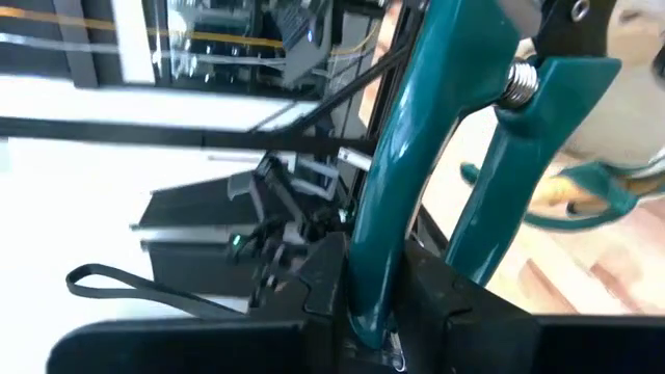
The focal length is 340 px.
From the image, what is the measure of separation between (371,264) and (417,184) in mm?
23

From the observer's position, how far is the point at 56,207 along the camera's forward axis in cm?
277.1

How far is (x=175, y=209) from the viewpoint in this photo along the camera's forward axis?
9.140 ft

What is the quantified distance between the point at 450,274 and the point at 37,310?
343.8 cm

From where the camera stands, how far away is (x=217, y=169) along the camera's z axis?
334.6 centimetres

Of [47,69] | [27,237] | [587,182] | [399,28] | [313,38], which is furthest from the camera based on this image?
[47,69]

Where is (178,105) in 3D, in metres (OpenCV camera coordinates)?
(-1.678, -0.857, 3.491)

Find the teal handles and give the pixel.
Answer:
(416, 156)

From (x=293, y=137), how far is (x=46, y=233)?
303.8 centimetres

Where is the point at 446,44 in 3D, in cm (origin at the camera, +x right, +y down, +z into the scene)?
(2.3, -3.1, 7.3)

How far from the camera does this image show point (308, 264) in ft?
0.27

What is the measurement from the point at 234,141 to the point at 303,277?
650mm

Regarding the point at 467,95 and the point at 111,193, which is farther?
the point at 111,193

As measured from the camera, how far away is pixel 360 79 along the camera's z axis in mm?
676

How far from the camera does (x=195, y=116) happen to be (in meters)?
3.56

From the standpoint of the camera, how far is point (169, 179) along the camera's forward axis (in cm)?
317.4

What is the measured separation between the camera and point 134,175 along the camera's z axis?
10.080 feet
